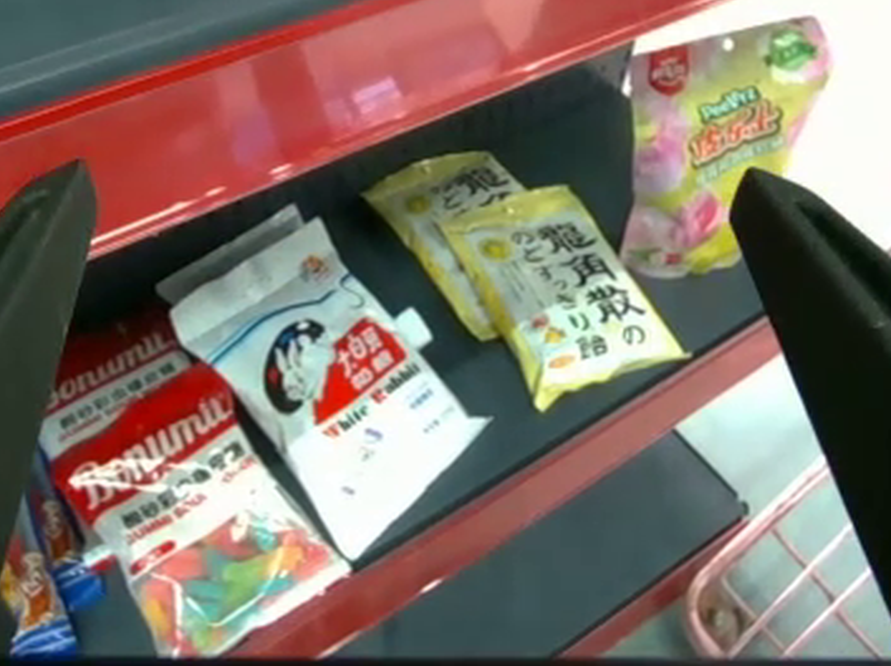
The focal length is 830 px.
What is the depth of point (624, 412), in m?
0.615
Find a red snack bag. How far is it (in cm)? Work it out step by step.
Pixel: (165, 483)
Edge pixels: (128, 406), (261, 623)
Span in pixels = √((261 − 128)² + (623 − 406)²) = 255 px
Actual span ≈ 16.3 cm
Distance = focal length × actual span / span in pixels = 830 × 16.3 / 255 = 53.1 cm
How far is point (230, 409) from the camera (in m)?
0.547
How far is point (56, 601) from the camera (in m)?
0.489
